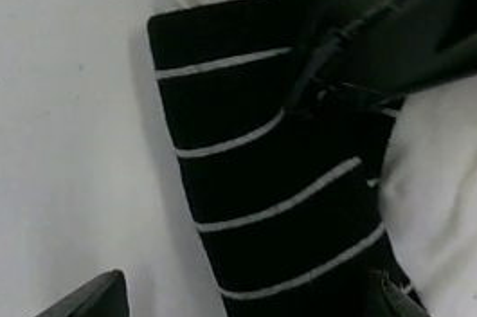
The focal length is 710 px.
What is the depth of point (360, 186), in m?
0.154
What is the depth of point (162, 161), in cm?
17.1
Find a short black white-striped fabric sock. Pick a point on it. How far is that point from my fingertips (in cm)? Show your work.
Where the fingertips would meet: at (241, 291), depth ≈ 14.9 cm
Short black white-striped fabric sock: at (281, 199), depth ≈ 14.9 cm
Forward = object depth − fingertip depth = 14.9 − 14.9 = 0.0 cm
Right of the fingertips ≈ 0.9 cm
Down from the fingertips ≈ -1.9 cm
Total distance = √(forward² + right² + down²) = √(0.0² + 0.9² + (-1.9)²) = 2.1 cm
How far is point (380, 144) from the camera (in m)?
0.165
